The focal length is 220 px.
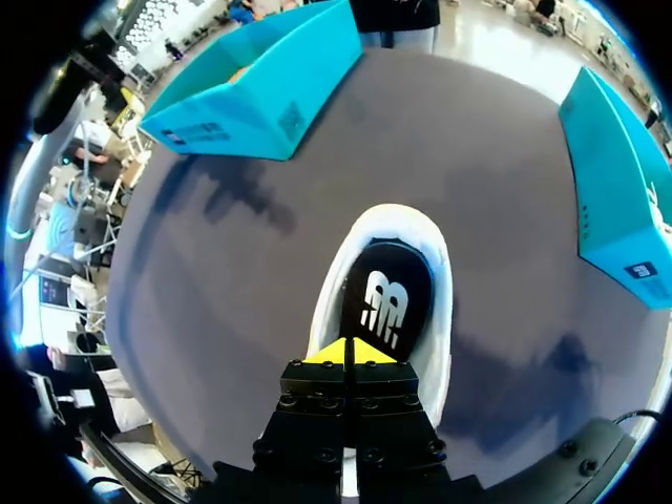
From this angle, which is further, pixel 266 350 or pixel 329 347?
pixel 266 350

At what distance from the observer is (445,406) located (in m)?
0.178

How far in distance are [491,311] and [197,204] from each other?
1.439 ft

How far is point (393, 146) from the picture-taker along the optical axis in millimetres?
244

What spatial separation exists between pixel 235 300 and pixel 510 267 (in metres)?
0.324

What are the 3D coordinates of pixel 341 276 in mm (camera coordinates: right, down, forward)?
(-6, 12, 138)

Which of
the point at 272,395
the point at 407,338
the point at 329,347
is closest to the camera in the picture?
the point at 329,347

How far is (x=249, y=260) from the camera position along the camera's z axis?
0.253m

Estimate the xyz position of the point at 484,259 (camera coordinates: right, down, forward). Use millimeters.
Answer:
(139, 2, 200)

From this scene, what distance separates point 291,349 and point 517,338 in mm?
248

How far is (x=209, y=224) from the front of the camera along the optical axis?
28.2 centimetres

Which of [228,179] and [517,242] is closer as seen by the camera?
[517,242]

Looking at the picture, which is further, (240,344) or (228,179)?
(228,179)

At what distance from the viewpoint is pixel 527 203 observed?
0.198 meters

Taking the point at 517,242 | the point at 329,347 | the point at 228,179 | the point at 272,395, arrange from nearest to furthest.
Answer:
1. the point at 329,347
2. the point at 517,242
3. the point at 272,395
4. the point at 228,179

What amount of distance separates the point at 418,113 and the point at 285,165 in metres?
0.197

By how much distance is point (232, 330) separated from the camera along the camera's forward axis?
0.792 feet

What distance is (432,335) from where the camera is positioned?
4.60 inches

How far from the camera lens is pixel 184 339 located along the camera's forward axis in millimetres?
257

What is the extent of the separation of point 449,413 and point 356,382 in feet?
0.622

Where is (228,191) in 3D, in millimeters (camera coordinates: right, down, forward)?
(-184, -100, 285)

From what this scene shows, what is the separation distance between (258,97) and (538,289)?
36.3cm

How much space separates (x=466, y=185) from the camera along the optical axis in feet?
0.713
